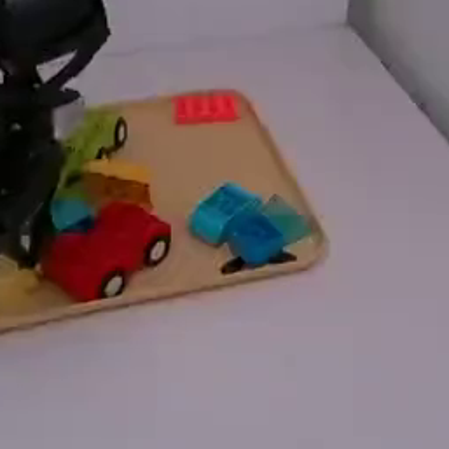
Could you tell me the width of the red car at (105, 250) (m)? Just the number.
0.052
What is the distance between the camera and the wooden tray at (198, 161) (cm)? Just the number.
65.2
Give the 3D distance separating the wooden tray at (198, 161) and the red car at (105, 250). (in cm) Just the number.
16.3
